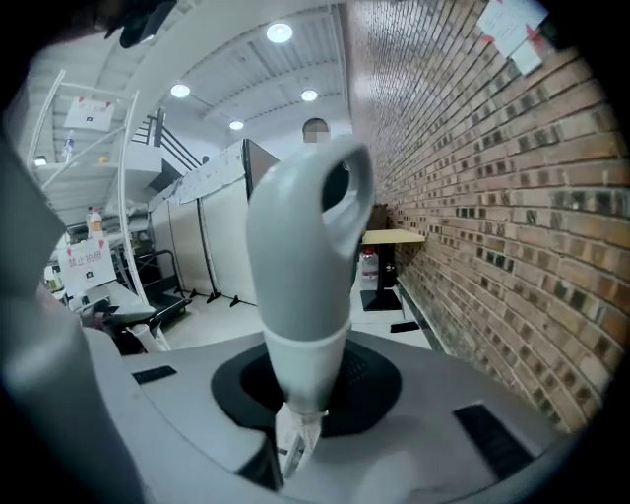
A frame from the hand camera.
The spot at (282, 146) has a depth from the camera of 5.07m.
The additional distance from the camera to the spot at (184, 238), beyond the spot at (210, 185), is 0.35m.
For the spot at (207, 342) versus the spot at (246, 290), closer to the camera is the spot at (207, 342).
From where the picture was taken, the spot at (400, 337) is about 0.93m away.
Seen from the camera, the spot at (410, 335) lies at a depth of 0.92m.
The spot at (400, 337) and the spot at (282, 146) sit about 6.55m from each other.
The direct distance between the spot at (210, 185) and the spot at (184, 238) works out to 0.95m.
